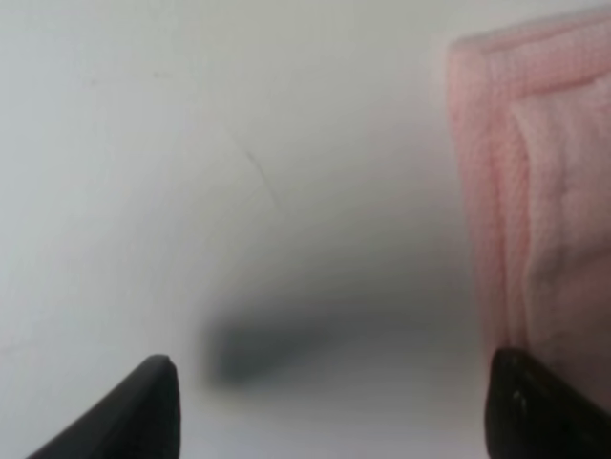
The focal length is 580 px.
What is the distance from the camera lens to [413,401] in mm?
133

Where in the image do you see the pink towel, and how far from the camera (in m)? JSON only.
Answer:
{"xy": [545, 192], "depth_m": 0.113}

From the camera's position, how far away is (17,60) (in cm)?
11.1

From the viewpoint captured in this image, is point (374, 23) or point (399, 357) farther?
point (399, 357)

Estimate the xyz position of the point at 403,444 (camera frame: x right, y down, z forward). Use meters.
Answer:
(0.023, 0.051, 0.138)

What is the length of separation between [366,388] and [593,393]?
0.049 metres

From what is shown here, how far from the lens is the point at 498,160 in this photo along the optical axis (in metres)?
0.113

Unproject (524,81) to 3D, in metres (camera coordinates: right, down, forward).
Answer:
(0.040, -0.026, 0.107)

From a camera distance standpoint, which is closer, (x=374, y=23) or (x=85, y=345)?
(x=374, y=23)

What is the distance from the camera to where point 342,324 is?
5.02 inches

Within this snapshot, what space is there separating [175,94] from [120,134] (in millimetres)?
14

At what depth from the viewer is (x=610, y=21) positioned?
0.104 meters

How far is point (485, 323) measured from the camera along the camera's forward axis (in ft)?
0.410

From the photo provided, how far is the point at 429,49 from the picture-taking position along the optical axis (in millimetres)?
107

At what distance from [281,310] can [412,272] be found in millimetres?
30

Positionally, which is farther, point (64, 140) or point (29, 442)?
point (29, 442)

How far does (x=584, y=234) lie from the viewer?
0.113m
